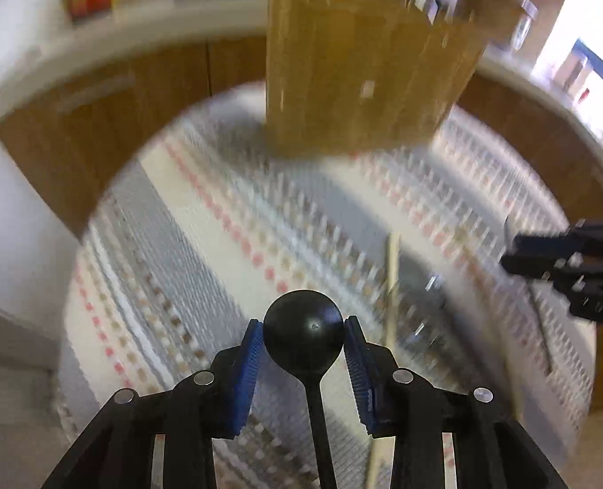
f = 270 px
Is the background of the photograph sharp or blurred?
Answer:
Blurred
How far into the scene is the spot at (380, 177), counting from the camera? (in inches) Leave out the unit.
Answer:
9.2
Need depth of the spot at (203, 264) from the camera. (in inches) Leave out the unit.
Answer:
7.0
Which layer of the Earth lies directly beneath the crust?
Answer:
The mantle
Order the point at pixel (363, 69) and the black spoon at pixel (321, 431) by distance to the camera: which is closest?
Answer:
black spoon
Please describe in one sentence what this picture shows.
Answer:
A gripper with two blue-tipped fingers is positioned around the rounded head of a black utensil above a round surface covered with a striped, patterned textile, with other utensils and a tan container nearby.
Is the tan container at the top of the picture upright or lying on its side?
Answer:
Upright
